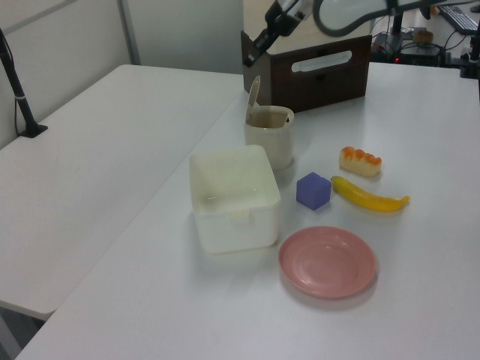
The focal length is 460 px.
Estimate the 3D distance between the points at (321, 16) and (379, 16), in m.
0.107
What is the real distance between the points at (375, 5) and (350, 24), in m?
0.054
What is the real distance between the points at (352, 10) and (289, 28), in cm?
20.0
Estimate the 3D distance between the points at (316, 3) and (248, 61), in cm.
27.9
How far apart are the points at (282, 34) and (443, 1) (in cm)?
34.6
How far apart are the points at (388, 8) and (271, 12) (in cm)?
27.9
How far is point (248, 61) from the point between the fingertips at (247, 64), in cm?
1.8
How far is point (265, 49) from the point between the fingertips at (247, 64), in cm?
7.7
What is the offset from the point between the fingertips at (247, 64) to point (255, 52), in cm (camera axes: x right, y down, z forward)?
1.6, -0.8, -7.8
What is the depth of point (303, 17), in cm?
100.5
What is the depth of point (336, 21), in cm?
87.4
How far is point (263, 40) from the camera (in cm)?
104.9
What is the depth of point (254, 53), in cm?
109.2
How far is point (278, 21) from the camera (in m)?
1.018
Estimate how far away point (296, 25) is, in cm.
103.0
